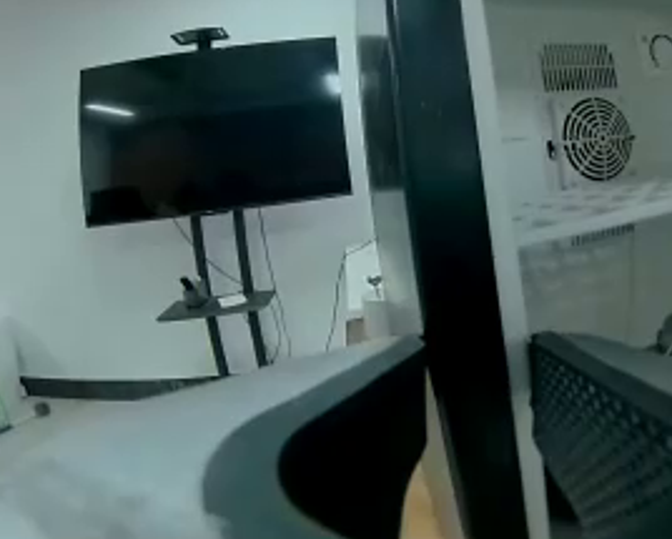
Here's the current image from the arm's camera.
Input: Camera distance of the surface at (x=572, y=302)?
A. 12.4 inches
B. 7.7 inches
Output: A. 12.4 inches
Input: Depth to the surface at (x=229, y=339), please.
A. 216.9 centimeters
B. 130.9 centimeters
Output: A. 216.9 centimeters
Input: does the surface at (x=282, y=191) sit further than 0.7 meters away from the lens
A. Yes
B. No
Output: A. Yes
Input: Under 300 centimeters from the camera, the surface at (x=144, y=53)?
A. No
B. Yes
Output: B. Yes
